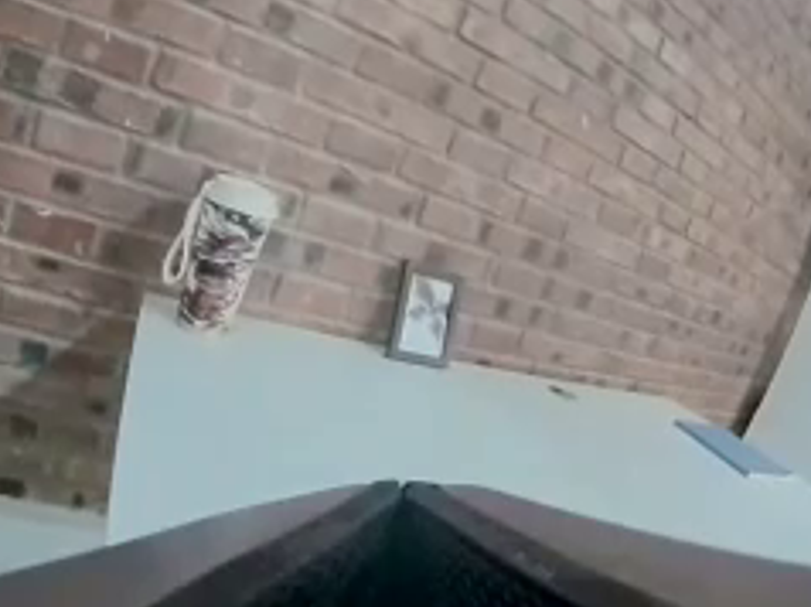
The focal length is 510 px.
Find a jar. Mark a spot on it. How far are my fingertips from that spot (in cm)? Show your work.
Where the fingertips would meet: pixel (425, 472), depth: about 11.0 cm
Jar: pixel (230, 250), depth: about 55.8 cm
Forward = object depth - fingertip depth = 55.8 - 11.0 = 44.8 cm
Right of the fingertips: about -18.6 cm
Down from the fingertips: about -3.7 cm
Total distance = sqrt(forward^2 + right^2 + down^2) = sqrt(44.8^2 + (-18.6)^2 + (-3.7)^2) = 48.6 cm
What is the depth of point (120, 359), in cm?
64.6
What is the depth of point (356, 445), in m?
0.473
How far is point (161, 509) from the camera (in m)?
0.292
